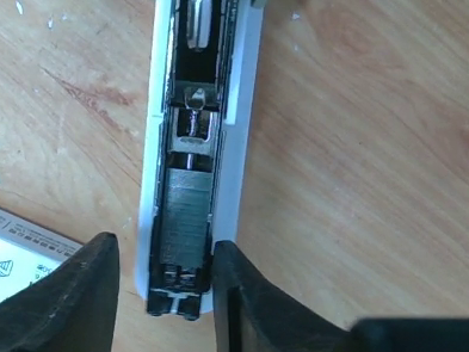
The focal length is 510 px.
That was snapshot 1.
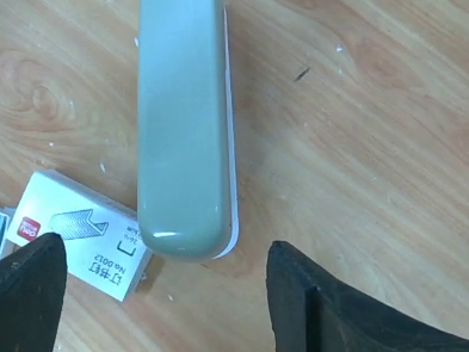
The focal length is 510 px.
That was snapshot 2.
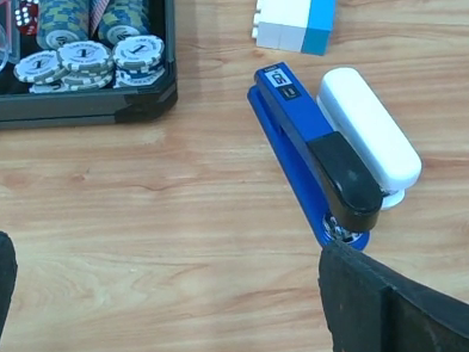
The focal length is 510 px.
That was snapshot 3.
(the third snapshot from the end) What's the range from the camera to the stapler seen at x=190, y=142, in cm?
roughly 12.6 cm
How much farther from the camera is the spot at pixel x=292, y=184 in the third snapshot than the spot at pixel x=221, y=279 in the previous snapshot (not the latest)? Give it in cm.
18.2 cm
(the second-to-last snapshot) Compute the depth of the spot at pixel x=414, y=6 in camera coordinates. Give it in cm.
roughly 20.8 cm
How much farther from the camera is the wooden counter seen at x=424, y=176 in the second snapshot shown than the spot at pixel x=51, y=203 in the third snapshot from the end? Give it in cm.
4.1 cm
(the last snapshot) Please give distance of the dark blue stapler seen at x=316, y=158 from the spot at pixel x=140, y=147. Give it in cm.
roughly 13.9 cm
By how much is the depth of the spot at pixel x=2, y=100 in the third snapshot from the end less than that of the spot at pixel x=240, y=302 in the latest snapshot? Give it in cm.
19.4 cm
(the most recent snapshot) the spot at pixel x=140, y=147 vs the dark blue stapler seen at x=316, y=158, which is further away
the spot at pixel x=140, y=147
